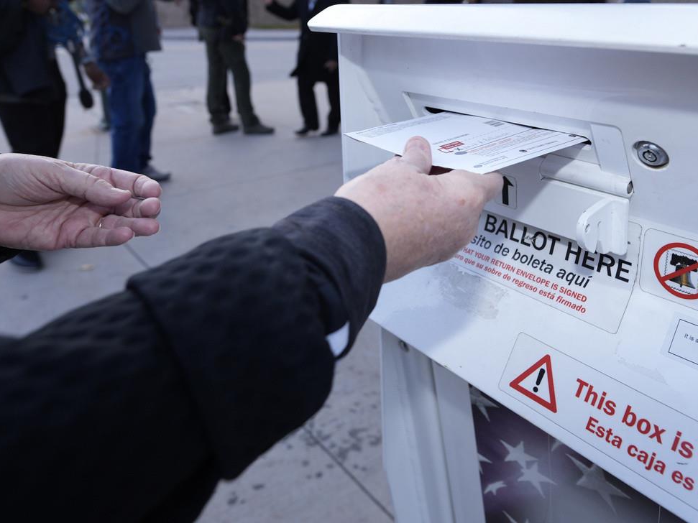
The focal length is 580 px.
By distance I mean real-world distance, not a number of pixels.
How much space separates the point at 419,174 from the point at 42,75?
2.68m

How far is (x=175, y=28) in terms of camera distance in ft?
70.2

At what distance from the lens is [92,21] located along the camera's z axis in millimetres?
3484

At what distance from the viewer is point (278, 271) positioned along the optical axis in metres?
0.56

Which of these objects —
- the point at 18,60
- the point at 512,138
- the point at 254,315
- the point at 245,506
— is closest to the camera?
the point at 254,315

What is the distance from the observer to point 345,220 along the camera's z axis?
68 centimetres

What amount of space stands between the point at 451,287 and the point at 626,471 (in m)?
0.43

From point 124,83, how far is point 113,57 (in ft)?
0.57

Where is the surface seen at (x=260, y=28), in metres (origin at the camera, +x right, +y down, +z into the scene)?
(-3.30, -8.73, 21.57)

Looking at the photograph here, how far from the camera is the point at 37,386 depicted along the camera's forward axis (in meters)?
0.46

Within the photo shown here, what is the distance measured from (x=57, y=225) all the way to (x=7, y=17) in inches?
80.0

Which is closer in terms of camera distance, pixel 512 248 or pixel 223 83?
pixel 512 248

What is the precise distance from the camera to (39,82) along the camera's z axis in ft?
9.20

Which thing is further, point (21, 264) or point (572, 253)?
point (21, 264)

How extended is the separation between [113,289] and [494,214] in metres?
2.46

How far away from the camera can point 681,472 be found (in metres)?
0.76

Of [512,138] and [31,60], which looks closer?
[512,138]

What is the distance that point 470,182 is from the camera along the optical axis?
0.84 m

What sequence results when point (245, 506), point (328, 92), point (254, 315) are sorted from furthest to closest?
point (328, 92) → point (245, 506) → point (254, 315)

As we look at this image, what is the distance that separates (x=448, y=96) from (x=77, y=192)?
73 cm

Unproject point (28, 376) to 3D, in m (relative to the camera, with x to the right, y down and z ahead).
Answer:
(-0.26, 0.09, 0.47)

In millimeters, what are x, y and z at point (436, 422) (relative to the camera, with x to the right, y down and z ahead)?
(200, 365, 1308)

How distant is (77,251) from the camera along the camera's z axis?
11.3ft
